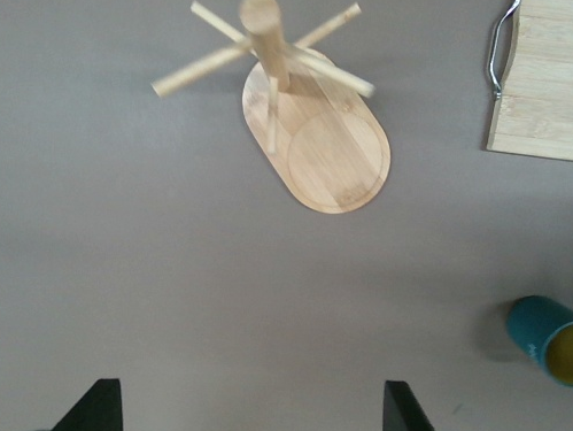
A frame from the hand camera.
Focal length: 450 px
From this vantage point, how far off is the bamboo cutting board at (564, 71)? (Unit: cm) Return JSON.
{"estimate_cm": 53.6}
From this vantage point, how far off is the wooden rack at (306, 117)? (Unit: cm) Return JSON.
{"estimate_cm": 55.7}
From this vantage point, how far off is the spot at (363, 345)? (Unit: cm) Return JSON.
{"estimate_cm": 60.7}
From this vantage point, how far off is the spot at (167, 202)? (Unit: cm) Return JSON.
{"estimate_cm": 58.6}
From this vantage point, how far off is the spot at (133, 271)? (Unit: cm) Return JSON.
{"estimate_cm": 60.0}
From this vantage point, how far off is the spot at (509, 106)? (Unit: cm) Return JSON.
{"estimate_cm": 54.3}
